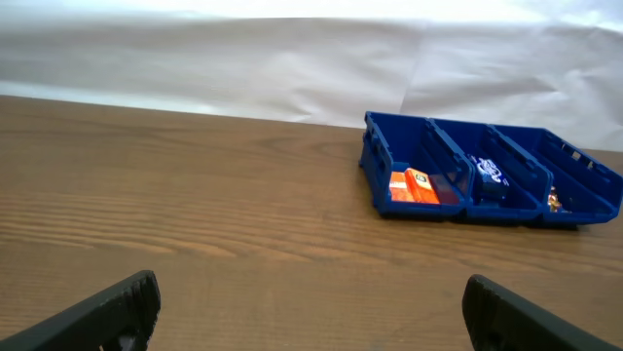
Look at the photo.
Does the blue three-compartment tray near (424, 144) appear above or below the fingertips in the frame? Above
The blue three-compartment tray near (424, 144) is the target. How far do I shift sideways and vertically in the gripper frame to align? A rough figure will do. Right by 6 in, then down by 4 in
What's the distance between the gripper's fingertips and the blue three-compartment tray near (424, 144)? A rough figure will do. About 16 in
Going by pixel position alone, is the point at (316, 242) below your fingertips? No
